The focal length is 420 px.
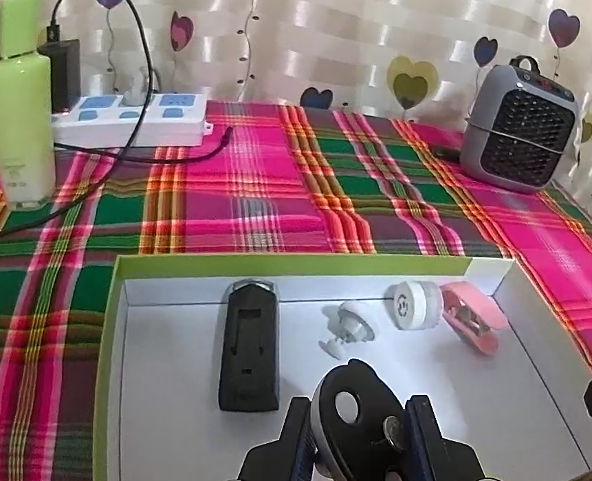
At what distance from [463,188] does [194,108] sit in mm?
277

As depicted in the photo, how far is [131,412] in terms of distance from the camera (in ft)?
0.56

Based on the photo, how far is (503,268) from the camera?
25.3 cm

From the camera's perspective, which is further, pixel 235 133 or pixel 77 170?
pixel 235 133

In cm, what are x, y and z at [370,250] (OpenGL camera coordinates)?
(5.2, -0.6, -29.3)

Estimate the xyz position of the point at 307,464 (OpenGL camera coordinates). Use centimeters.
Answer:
(0.1, -5.3, -9.0)

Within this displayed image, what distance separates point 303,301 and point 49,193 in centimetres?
21.3

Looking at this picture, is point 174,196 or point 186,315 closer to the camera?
point 186,315

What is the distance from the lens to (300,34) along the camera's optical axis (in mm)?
469

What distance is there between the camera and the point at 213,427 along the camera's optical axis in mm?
172

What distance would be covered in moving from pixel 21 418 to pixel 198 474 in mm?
91

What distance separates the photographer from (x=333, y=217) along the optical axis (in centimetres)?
30.9

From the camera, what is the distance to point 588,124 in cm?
59.5

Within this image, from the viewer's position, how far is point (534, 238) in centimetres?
35.6

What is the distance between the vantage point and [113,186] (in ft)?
1.01

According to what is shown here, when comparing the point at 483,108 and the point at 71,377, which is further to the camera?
the point at 483,108

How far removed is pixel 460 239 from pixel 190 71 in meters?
0.36
